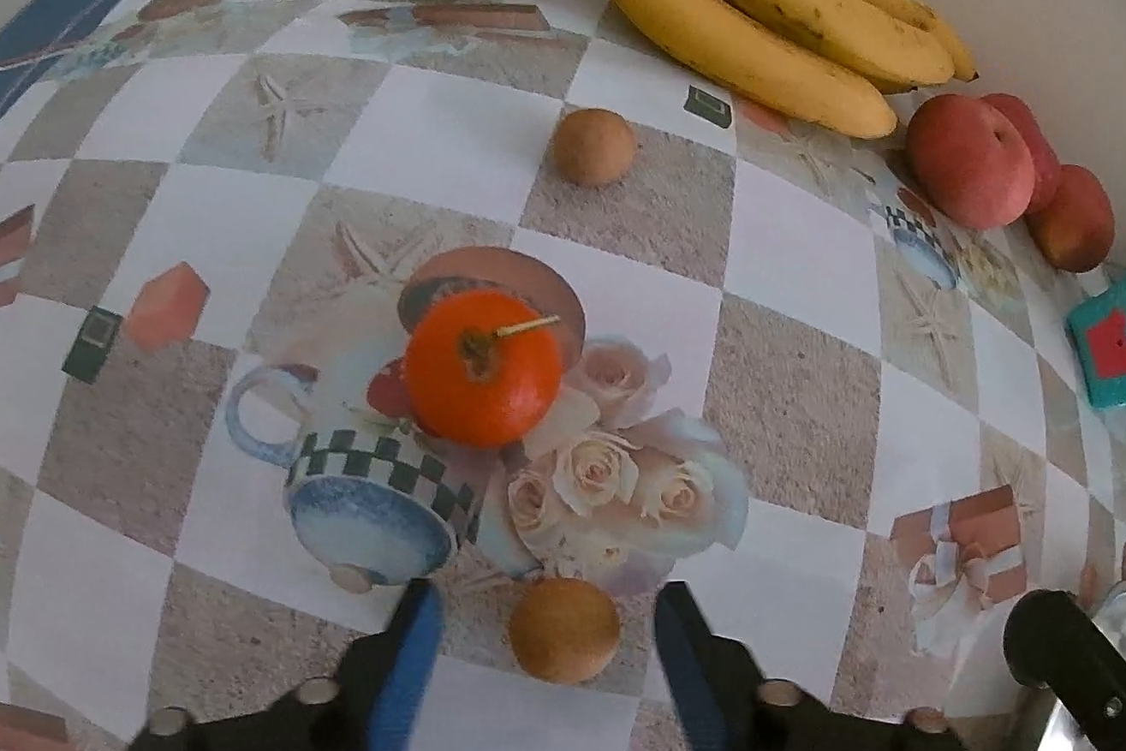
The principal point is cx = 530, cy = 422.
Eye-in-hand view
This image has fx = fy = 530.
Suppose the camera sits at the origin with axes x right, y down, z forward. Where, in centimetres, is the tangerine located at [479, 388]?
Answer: (-1.3, -1.3, 11.0)
